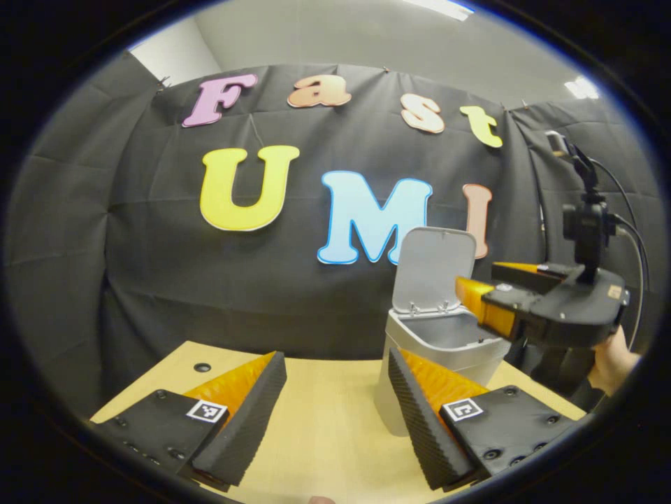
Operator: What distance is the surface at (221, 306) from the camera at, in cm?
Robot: 69.8 cm.
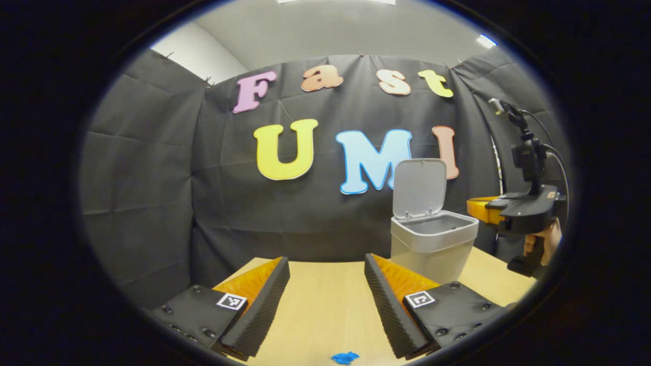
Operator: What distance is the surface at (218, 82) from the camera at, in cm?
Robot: 99.3 cm.
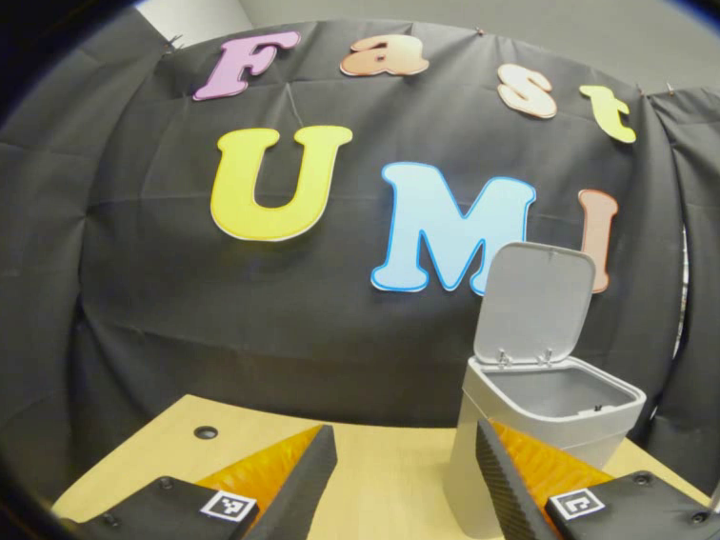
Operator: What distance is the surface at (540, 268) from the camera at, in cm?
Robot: 42.3 cm.
